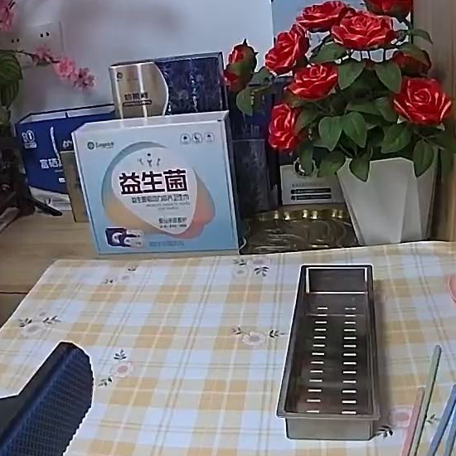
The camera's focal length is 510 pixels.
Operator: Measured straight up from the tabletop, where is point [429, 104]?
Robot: Its height is 10 inches.
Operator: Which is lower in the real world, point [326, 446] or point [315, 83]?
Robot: It's point [326, 446].
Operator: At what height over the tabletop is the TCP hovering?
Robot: I'd estimate 12 inches.
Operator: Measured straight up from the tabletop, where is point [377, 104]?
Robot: It's 10 inches up.
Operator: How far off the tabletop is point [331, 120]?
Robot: Its height is 9 inches.
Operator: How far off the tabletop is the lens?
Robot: The camera is at 15 inches.
